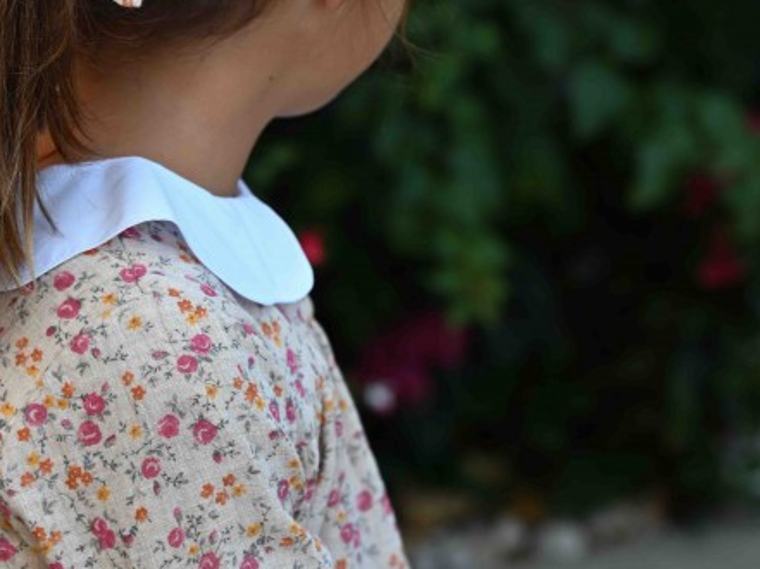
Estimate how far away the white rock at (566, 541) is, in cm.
316.7
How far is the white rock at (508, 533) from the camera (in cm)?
319.5
